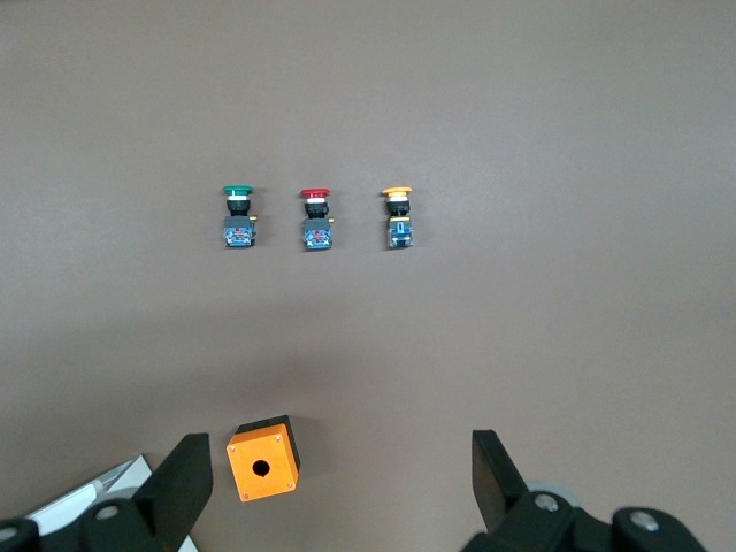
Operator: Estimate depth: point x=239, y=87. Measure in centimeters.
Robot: approx. 57.6 cm
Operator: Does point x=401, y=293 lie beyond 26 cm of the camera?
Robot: yep
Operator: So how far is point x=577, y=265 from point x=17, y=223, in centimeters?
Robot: approx. 75.7 cm
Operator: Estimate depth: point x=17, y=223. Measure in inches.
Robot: approx. 23.0 in
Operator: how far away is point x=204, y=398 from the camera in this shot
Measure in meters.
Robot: approx. 0.615 m
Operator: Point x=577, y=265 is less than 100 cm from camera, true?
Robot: yep
